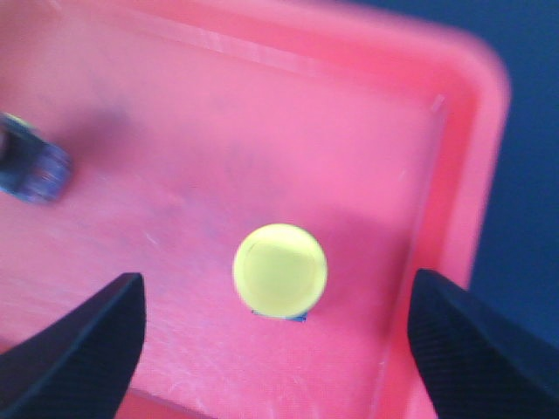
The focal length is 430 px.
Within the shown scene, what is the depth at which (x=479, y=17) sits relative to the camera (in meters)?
0.315

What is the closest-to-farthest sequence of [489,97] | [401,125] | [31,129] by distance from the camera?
[31,129] → [489,97] → [401,125]

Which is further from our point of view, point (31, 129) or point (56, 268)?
point (56, 268)

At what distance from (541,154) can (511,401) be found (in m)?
0.263

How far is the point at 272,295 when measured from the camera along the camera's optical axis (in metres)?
0.186

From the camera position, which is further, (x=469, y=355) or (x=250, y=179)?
(x=250, y=179)

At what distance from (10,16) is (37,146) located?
120 mm

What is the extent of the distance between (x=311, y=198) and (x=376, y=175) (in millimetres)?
45

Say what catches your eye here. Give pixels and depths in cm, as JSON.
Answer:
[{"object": "red-capped push-button switch", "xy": [30, 165], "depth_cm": 23.6}, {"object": "yellow-capped switch", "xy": [279, 270], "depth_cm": 18.9}]

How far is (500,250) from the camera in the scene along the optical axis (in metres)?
0.264

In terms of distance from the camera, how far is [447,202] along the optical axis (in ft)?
0.815

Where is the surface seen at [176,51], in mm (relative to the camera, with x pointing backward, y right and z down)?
(-309, -73, -103)

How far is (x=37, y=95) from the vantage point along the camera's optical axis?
305mm

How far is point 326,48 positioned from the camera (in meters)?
0.277

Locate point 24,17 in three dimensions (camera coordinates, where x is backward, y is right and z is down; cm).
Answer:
(-29.9, -17.5, -12.3)

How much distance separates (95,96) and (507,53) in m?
0.290

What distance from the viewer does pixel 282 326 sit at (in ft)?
0.826

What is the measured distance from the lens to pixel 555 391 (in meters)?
0.066
